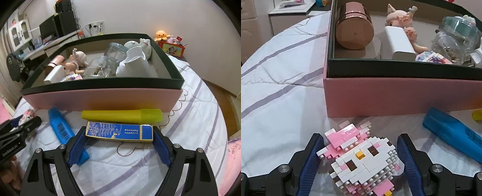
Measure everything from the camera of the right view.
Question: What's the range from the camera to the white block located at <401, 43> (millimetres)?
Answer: 141 millimetres

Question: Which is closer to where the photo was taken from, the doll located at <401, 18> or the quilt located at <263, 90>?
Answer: The quilt

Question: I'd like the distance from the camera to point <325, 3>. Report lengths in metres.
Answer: 1.032 metres

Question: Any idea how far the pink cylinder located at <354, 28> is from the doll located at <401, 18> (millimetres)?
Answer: 65 millimetres

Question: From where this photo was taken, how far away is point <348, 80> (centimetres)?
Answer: 10.2 centimetres

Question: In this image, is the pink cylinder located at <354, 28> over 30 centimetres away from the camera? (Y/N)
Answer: N

